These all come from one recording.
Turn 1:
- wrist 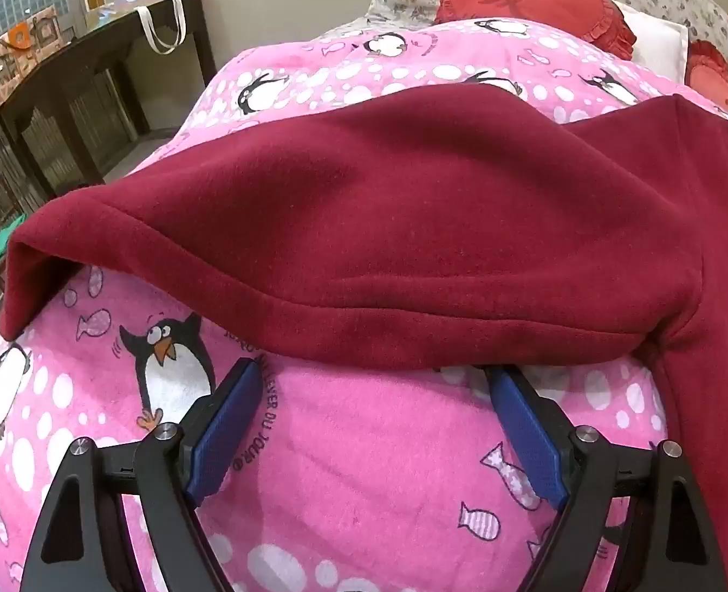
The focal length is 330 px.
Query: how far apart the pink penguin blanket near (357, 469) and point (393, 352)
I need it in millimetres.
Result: 40 mm
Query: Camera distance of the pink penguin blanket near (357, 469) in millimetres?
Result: 92 mm
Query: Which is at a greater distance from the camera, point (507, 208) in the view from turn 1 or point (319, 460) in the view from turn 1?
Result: Point (507, 208) in the view from turn 1
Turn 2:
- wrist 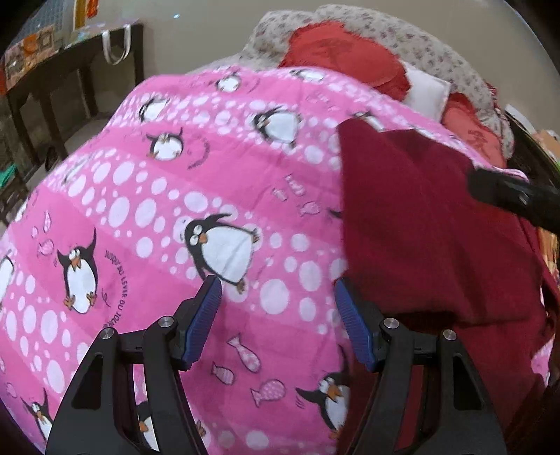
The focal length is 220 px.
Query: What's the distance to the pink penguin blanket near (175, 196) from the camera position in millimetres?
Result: 151 mm
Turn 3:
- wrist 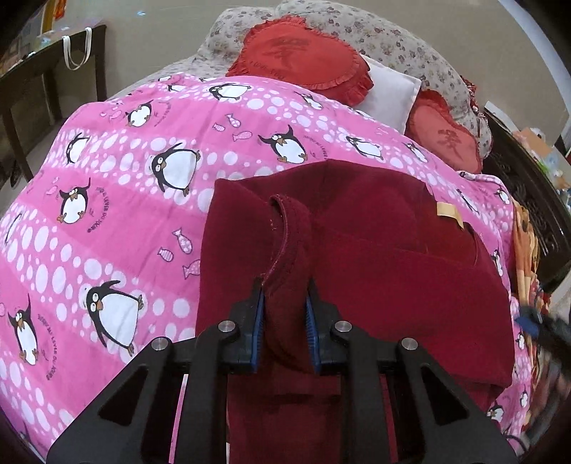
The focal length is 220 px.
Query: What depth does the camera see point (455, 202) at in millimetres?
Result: 228 mm
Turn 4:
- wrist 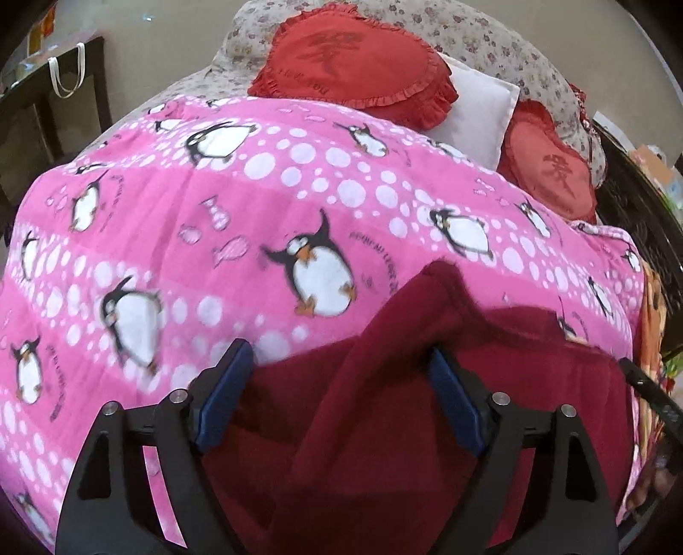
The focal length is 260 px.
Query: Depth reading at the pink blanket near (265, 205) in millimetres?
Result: 142 mm
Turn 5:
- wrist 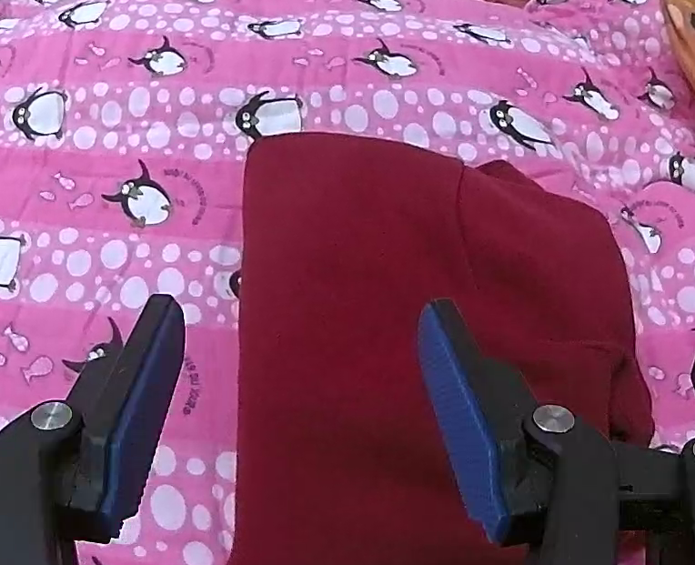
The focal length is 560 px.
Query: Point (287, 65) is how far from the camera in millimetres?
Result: 418 mm
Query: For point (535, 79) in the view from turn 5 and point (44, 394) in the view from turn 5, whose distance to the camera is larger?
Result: Point (535, 79) in the view from turn 5
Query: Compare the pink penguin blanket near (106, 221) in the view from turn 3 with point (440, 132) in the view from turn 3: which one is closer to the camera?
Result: The pink penguin blanket near (106, 221) in the view from turn 3
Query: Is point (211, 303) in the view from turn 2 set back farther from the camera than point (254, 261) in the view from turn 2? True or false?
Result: False
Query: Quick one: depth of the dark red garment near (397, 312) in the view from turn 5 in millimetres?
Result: 256 mm
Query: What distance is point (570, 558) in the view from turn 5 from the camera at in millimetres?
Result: 61 mm
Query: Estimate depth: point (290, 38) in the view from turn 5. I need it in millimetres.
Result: 452 mm
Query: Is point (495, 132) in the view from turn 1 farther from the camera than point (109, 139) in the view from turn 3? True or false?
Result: False
